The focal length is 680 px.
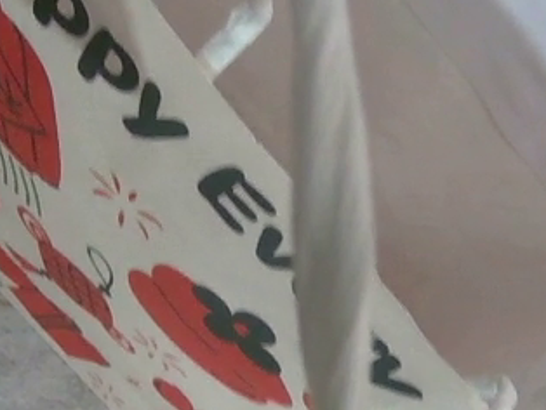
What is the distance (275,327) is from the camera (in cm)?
15.9

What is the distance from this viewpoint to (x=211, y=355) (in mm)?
197

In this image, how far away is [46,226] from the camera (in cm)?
21.9

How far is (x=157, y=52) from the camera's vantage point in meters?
0.12

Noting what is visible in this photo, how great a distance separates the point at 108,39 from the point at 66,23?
0.039 ft

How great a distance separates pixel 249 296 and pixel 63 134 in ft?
0.19

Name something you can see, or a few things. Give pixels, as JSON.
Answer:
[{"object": "bag handle", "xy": [326, 277]}]

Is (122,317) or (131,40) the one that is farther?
(122,317)

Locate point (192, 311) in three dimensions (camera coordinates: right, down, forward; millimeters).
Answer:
(-22, 29, 185)

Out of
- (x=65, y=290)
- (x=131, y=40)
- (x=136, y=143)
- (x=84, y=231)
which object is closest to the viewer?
(x=131, y=40)

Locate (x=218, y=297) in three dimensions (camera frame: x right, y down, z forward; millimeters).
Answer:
(-13, 23, 168)

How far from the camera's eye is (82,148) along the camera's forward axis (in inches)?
6.44

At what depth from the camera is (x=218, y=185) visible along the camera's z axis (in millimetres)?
135

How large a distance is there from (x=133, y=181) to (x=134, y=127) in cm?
2.0

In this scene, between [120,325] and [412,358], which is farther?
[120,325]

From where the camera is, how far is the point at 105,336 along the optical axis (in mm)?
256

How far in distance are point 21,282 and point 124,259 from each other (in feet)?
0.40

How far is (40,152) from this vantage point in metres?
0.18
